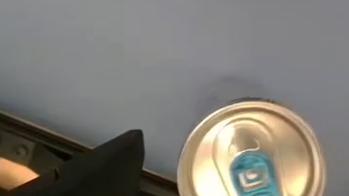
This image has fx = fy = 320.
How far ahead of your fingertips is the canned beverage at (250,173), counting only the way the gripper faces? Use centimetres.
1.5
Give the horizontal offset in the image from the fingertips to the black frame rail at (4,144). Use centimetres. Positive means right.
-16.2
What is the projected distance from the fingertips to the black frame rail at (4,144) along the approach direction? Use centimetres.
9.5
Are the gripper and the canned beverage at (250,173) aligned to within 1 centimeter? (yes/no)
no
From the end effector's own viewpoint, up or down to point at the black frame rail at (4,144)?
down
